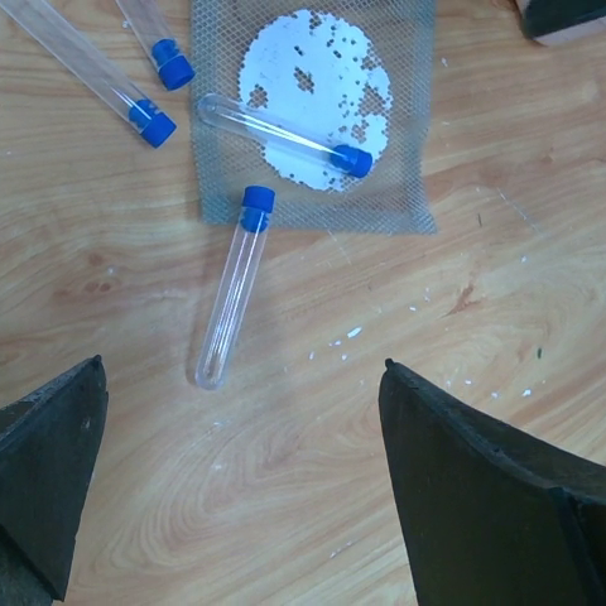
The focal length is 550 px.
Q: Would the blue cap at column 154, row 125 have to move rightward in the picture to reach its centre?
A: Yes
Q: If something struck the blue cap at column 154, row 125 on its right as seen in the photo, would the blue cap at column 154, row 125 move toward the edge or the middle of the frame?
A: The edge
